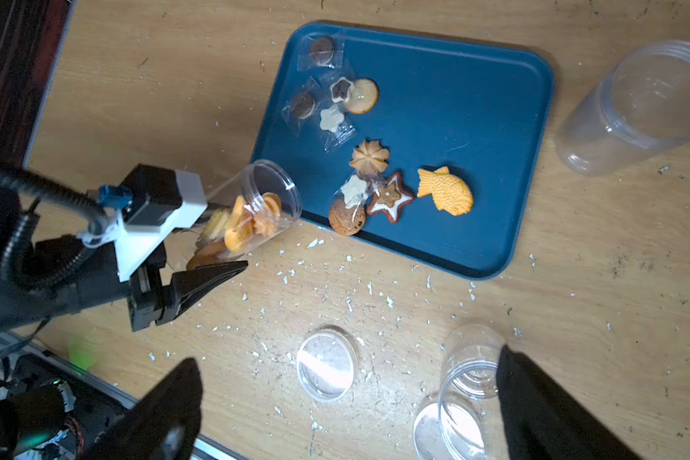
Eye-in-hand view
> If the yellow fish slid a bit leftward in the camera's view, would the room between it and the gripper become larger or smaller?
Smaller.
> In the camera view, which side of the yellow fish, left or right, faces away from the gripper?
Right.
